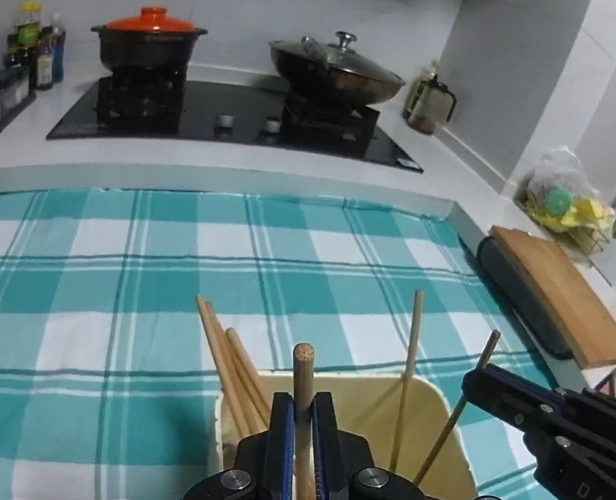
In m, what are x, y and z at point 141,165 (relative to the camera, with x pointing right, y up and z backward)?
(-0.252, 0.137, -0.534)

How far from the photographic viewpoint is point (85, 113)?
24.75 inches

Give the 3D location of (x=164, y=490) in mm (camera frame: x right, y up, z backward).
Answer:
(-117, -191, -245)

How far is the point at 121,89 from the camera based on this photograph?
66.3 cm

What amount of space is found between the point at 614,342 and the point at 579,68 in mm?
644

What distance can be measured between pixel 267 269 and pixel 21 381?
328 mm

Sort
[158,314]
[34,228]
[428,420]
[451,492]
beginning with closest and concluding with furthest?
[451,492], [428,420], [158,314], [34,228]

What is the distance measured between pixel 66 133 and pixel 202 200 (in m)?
0.293

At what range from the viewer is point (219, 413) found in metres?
0.195

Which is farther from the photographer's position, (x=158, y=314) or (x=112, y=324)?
(x=158, y=314)

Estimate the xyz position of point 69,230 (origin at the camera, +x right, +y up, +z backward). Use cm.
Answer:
(-32.8, 3.8, -45.0)

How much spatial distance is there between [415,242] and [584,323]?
33.1cm

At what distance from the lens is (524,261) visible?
0.572 metres

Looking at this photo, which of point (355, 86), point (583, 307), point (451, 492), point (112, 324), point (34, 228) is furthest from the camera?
point (355, 86)

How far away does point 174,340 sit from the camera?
0.368 metres

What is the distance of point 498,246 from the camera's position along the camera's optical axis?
2.013 ft

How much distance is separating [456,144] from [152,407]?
1.041 meters

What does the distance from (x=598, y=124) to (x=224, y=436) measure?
1.087 metres

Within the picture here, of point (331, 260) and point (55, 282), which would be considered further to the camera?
point (331, 260)

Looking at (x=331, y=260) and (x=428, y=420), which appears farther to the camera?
(x=331, y=260)

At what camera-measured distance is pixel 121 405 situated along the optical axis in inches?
11.54

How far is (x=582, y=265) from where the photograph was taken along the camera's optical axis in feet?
2.429

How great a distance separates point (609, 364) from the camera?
435mm
